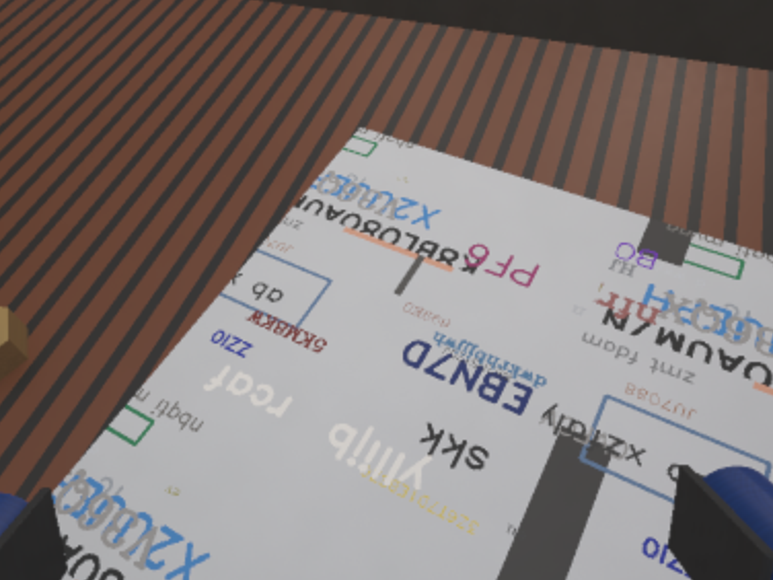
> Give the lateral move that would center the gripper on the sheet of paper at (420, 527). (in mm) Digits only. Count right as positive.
17
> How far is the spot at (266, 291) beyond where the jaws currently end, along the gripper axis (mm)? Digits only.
143
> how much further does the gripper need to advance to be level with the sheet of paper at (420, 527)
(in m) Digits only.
0.068
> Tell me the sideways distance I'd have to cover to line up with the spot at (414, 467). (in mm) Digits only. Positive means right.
17
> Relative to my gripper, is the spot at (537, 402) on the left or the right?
right
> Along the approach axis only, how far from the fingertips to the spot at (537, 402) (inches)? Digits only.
3.8
